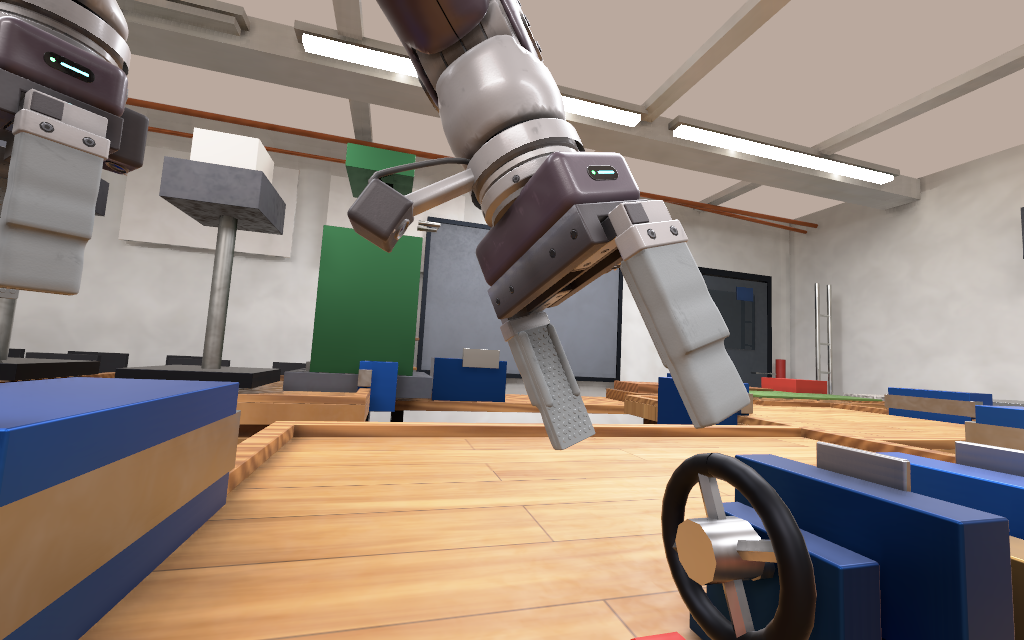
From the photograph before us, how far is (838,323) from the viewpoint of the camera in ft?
17.508

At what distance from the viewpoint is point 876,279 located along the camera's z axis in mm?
4953

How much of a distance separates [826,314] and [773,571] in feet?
21.588

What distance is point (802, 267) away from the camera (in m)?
5.870

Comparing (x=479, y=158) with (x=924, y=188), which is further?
(x=924, y=188)

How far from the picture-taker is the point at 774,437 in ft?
4.469

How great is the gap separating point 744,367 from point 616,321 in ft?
6.370

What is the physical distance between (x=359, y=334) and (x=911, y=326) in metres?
5.724

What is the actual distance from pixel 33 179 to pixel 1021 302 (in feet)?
19.848

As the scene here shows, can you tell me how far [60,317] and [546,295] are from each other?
207.36 inches

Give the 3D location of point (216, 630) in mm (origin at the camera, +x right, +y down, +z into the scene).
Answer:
(-219, 230, 309)

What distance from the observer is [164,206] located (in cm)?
386.7

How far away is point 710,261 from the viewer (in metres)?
5.677

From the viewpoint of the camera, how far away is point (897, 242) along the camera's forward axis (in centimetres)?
477.3

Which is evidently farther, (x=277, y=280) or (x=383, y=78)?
(x=277, y=280)

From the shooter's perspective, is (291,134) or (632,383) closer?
(632,383)

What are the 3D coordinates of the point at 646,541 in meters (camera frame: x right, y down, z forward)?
(0.163, 0.268, 0.505)

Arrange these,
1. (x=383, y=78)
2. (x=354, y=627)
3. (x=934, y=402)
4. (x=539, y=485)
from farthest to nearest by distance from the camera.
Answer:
(x=383, y=78)
(x=934, y=402)
(x=539, y=485)
(x=354, y=627)

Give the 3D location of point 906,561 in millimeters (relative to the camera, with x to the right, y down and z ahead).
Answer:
(225, 137, 237)

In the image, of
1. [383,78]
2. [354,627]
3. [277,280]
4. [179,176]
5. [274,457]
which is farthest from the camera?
[277,280]

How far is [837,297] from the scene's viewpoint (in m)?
5.374

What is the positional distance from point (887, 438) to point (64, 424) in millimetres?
1768

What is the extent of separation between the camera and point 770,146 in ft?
12.762
